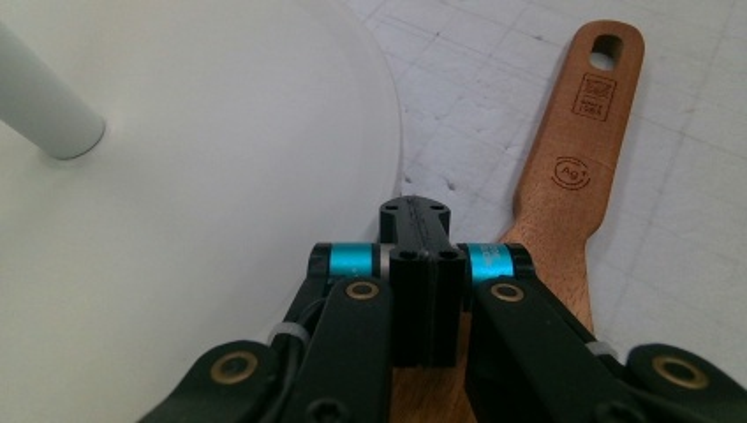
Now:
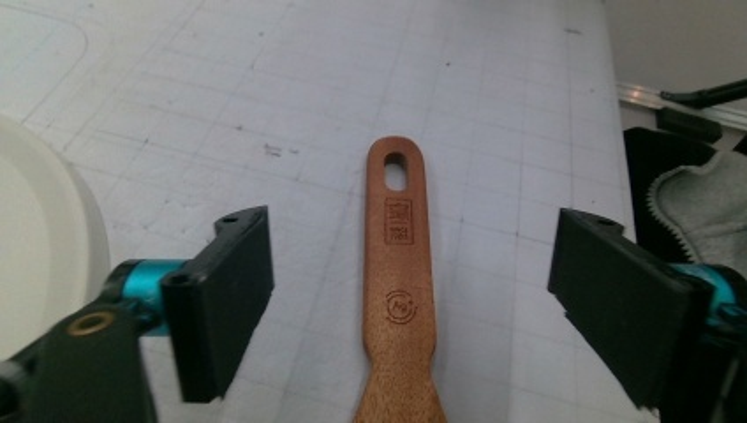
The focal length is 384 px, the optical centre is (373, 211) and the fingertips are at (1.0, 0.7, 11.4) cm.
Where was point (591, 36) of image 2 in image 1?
out of view
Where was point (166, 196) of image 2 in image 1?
[459, 92]
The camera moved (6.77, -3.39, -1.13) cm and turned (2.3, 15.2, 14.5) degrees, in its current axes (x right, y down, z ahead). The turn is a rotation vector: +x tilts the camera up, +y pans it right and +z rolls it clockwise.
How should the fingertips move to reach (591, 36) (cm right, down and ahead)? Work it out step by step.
Match in image 1: out of view, so can't triangulate
Depth ≈ 23.3 cm
Right of the camera ≈ 13.3 cm
Down from the camera ≈ -10.8 cm
Offset = (right, down, depth) - fingertips = (13.3, -10.8, 23.3) - (1.0, 0.7, 11.4) = (12.3, -11.5, 11.9) cm
If I closed now, would that point be between the fingertips? no
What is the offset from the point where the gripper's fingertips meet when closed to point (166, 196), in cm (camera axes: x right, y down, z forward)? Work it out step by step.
Match in image 1: (459, 92)
Lens distortion: small
With the camera's turn undone = (459, 92) rotated by (-2.3, -15.2, -14.5) degrees = (327, 106)
Parallax in x = 327 - 166 = 161 px
Pixels from centre = 327 - 373 = -46 px
Depth = (focal length * move right - pixels from centre * move ahead) / parallax = (384 * 6.77 - (-46) * (-1.13)) / 161 = (2599.68 - 51.98) / 161 = 2547.7 / 161 = 15.8 cm
Right of the camera = (x - centre x) * depth / focal length = (166 - 373) * 15.8 / 384 = -8.5 cm
Down from the camera = (y - centre y) * depth / focal length = (196 - 211) * 15.8 / 384 = -0.6 cm
Offset = (right, down, depth) - fingertips = (-8.5, -0.6, 15.8) - (1.0, 0.7, 11.4) = (-9.5, -1.3, 4.4) cm
If I closed now, would that point be between the fingertips? no
